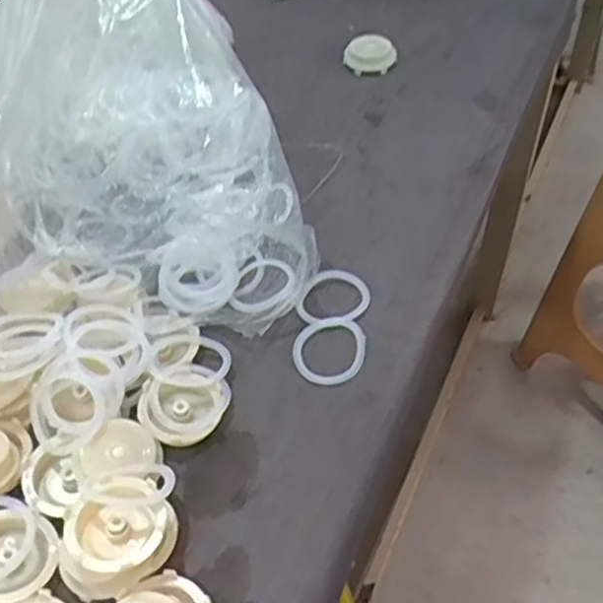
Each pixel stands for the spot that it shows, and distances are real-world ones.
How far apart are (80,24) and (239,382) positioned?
1.267ft

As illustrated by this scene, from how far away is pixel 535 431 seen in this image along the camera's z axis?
129.5 cm

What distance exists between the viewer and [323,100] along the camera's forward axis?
793mm

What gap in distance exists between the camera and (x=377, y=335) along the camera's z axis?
0.546 m

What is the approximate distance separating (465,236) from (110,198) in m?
0.322

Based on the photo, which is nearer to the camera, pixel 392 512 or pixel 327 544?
pixel 327 544

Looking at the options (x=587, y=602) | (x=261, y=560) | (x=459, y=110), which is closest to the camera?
(x=261, y=560)

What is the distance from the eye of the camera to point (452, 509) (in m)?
1.186

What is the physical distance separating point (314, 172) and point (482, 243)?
751mm

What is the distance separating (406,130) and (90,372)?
417 mm

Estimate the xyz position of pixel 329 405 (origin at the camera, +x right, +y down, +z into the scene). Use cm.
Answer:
(2.1, 7.6, 51.6)

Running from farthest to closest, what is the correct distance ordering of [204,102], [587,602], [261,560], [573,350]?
[573,350] → [587,602] → [204,102] → [261,560]

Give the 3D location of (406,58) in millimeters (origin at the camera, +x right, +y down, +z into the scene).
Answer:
(122, -282, 825)

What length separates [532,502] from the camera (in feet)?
3.932

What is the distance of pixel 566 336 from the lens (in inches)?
52.09

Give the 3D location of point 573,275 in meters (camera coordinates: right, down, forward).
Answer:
(0.477, -0.046, 1.239)

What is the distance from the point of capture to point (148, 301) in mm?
577

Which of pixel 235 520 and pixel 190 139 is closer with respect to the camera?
pixel 235 520

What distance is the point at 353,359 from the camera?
537 mm

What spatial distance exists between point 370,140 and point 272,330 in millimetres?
259

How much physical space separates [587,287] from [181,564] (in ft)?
4.415

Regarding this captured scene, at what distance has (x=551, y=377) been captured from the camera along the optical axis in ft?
4.494

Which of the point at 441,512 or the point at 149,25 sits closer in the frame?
the point at 149,25
